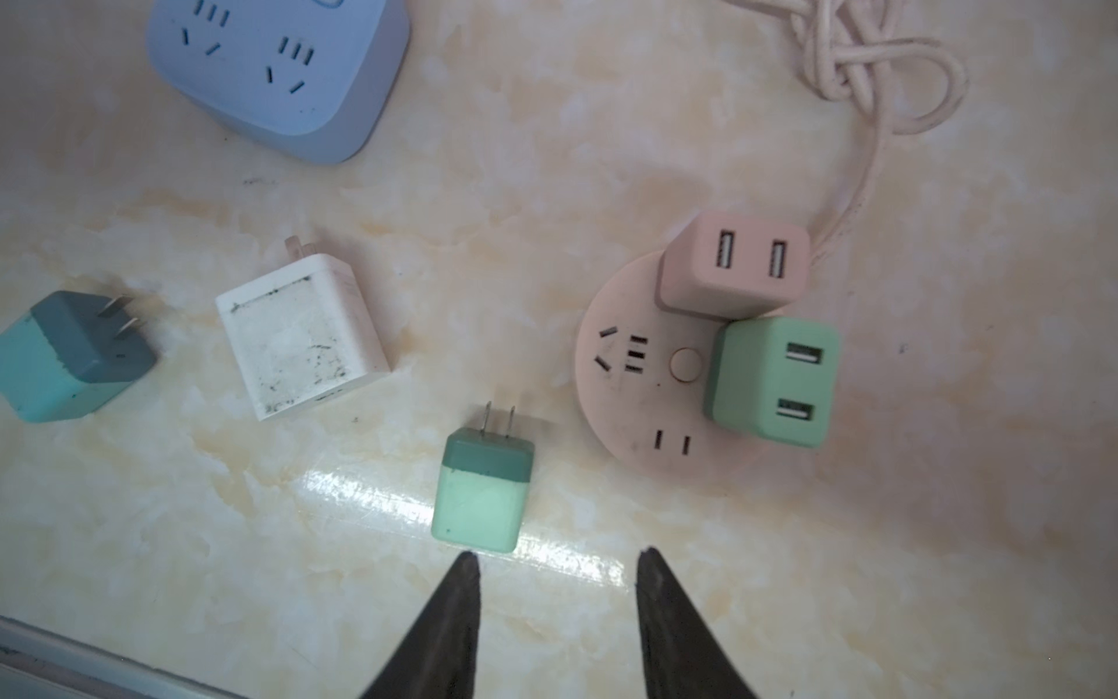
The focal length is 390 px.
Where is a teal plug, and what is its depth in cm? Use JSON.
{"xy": [487, 462], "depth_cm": 17.7}
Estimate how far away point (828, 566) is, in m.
0.203
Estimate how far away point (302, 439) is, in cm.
20.2
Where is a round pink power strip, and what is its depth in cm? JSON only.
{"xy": [642, 350], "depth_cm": 17.8}
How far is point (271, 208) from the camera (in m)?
0.206
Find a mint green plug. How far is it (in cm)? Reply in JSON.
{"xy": [774, 365], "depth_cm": 13.3}
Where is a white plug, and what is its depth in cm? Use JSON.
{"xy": [308, 353], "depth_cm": 17.3}
